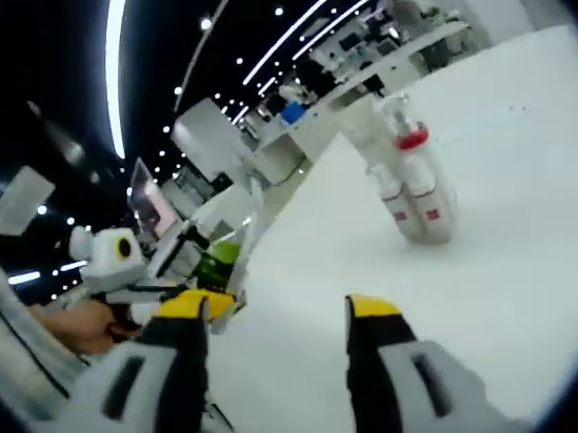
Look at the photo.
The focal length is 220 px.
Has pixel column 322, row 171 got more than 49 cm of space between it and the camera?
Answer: Yes.
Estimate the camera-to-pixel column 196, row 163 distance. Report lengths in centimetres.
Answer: 473.7 cm.
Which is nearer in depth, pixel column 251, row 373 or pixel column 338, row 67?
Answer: Pixel column 251, row 373.
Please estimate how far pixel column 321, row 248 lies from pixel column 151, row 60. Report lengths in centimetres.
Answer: 342.3 cm.
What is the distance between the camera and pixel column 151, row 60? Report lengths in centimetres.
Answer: 205.6 cm.
